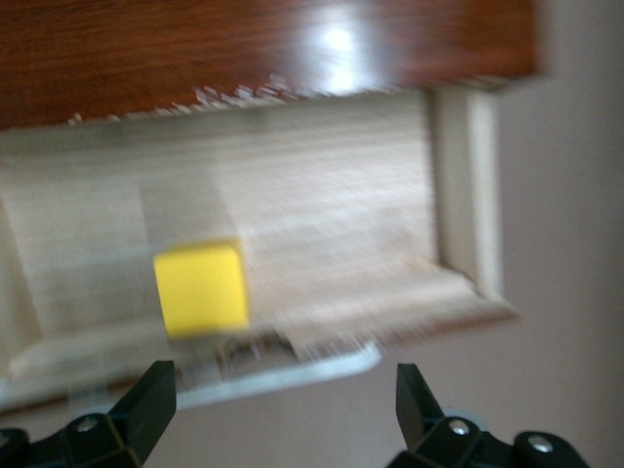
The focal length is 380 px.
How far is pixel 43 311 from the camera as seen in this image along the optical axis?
0.26 metres

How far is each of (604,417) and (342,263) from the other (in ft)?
1.26

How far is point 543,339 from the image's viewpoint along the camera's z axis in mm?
393

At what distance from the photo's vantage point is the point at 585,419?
423mm

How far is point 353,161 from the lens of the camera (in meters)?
0.28

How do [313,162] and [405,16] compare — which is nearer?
[405,16]

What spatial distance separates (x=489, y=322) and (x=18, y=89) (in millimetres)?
279

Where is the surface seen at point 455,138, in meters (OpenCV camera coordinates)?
(0.096, -0.066, 0.256)

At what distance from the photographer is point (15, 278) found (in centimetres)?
24.6

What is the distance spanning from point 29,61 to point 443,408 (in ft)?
1.40

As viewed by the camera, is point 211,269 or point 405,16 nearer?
point 405,16

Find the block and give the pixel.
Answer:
(200, 287)

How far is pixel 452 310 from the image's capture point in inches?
9.51

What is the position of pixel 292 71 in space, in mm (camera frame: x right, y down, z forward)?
(-10, -78, 179)

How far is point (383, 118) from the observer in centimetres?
27.5

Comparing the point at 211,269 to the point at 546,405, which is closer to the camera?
the point at 211,269

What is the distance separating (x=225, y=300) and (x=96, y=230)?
0.11 m

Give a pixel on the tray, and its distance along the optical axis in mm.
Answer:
(331, 224), 281 mm

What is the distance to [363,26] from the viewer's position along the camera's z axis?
7.11 inches
